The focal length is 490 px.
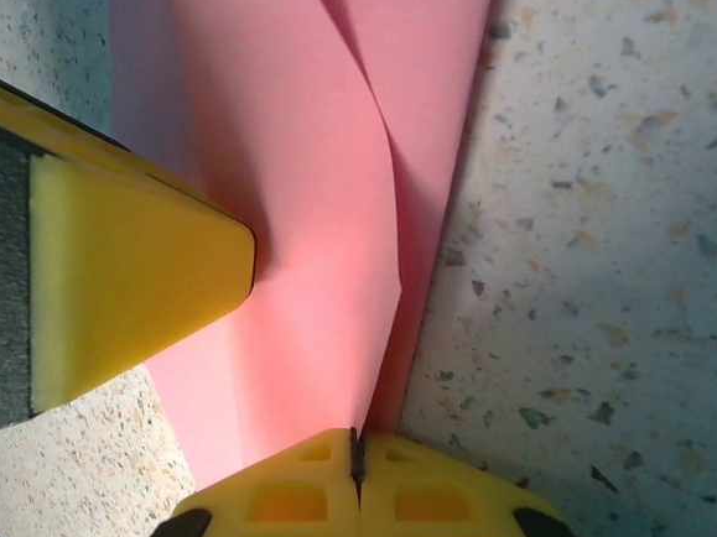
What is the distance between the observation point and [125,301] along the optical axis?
0.225 feet

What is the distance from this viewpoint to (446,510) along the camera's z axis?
7.1 centimetres

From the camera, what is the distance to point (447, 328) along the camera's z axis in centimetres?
7.8

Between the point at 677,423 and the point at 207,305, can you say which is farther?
the point at 207,305

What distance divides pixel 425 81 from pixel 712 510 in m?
0.068

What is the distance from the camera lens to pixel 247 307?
0.324ft

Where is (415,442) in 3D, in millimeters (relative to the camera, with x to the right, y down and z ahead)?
(10, 30, 82)

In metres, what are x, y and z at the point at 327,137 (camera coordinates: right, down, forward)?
(-0.005, -0.021, 0.080)

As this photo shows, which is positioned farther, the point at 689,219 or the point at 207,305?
the point at 207,305

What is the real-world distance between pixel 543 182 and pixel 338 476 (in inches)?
2.00

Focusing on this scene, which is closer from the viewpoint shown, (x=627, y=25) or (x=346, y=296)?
(x=627, y=25)

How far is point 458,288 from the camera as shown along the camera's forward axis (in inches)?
2.97

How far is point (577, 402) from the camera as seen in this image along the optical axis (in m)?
0.068

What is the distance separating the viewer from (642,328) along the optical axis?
0.061 m

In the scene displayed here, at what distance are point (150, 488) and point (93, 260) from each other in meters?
0.121

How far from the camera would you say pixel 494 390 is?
75mm

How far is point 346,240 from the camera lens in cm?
8.2

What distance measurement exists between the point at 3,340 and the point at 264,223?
0.045 metres

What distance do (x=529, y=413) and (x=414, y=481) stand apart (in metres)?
0.020

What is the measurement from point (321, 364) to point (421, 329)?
2.2 centimetres

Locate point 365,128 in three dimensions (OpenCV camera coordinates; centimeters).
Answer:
(0.1, -2.2, 7.6)
